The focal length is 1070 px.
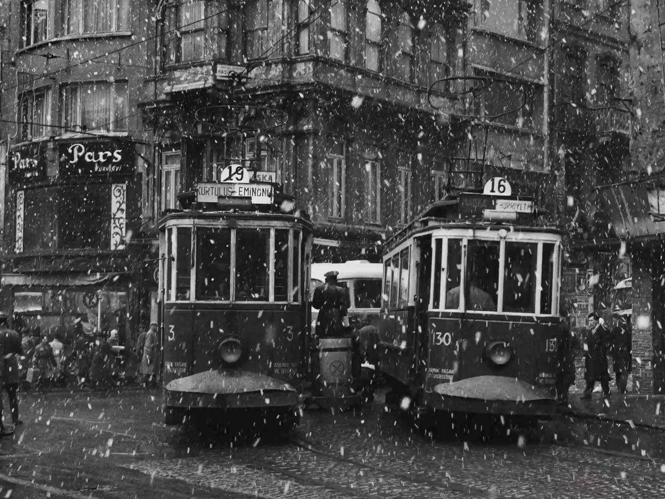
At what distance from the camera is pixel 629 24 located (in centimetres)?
2434

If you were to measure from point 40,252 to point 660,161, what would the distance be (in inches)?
823

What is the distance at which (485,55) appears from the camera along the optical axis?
3793 cm

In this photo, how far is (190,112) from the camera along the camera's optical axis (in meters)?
33.3

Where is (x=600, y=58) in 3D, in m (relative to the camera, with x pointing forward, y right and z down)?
(43.24, 10.89, -7.77)

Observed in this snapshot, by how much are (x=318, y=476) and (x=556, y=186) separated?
3172 cm

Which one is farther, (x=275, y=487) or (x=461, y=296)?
(x=461, y=296)

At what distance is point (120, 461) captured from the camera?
12.2 meters

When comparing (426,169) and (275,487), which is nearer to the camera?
(275,487)

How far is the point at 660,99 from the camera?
22907 millimetres

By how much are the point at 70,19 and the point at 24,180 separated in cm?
563

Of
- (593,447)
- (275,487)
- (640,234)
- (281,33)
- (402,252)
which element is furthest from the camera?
(281,33)

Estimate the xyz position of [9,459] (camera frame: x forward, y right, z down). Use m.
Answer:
(12.53, -3.74, 2.43)

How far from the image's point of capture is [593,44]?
43063 mm

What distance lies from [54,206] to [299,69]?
32.6 ft

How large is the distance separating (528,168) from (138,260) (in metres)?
14.8

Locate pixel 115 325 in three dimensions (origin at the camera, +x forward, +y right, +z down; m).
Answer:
(34.20, -6.88, 2.39)

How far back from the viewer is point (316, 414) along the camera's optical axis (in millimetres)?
17817

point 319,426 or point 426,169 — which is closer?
point 319,426

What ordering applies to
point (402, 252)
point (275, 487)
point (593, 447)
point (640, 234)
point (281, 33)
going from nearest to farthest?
point (275, 487), point (593, 447), point (402, 252), point (640, 234), point (281, 33)

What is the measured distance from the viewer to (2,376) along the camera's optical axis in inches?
597

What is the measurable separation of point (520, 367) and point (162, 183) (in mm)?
22198

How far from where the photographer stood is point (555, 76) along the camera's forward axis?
41130 millimetres
